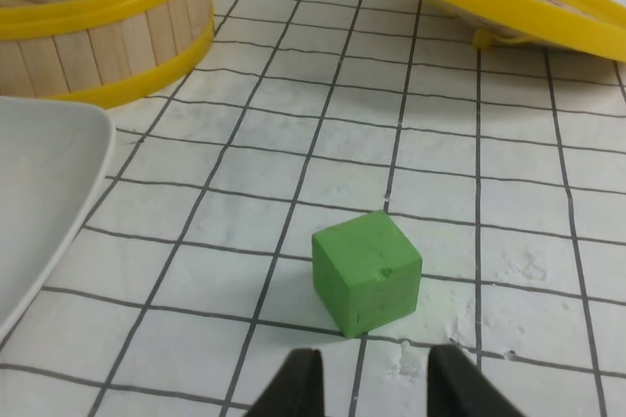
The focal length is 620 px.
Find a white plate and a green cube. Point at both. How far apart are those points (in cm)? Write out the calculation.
White plate: pixel (2, 157), depth ≈ 33.1 cm
Green cube: pixel (364, 254), depth ≈ 24.8 cm
Gap in the image plane ≈ 19.6 cm
Depth gap = 33.1 - 24.8 = 8.3 cm
Total distance = sqrt(gap in the image plane^2 + depth gap^2) = sqrt(19.6^2 + 8.3^2) = 21.3 cm
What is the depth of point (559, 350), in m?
0.259
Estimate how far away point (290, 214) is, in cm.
31.7
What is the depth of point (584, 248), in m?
0.304
